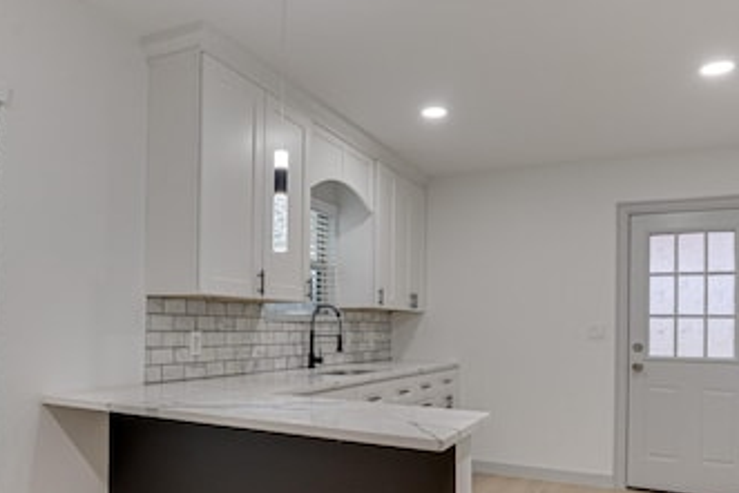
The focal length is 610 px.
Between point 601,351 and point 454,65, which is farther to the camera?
point 601,351

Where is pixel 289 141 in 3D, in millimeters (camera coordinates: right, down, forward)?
(-436, -540, 3299)

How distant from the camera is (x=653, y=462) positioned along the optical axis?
4.31 metres

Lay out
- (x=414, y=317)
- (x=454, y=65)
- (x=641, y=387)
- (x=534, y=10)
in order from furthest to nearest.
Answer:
(x=414, y=317) → (x=641, y=387) → (x=454, y=65) → (x=534, y=10)

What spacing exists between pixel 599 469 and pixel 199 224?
3513 mm

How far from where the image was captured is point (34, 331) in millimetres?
2203

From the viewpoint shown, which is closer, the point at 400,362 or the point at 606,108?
the point at 606,108

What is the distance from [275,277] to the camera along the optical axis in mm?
3093

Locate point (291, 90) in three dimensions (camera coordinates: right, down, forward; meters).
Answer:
(-0.42, -0.81, 3.33)

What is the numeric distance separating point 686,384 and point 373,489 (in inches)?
129

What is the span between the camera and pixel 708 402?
4236 millimetres

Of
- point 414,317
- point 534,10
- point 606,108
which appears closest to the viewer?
point 534,10

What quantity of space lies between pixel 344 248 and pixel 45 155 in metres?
2.33

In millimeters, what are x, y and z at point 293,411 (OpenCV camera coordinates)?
(-254, 553, 1945)

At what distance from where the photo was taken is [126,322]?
2.62 metres

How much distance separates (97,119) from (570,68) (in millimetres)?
2223

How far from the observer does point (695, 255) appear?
14.6ft

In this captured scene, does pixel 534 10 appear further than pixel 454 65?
No

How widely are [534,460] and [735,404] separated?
143 centimetres

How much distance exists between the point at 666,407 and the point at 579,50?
9.05 ft

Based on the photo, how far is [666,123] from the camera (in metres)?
3.94

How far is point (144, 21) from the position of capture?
8.78ft

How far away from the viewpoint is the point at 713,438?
13.8 feet
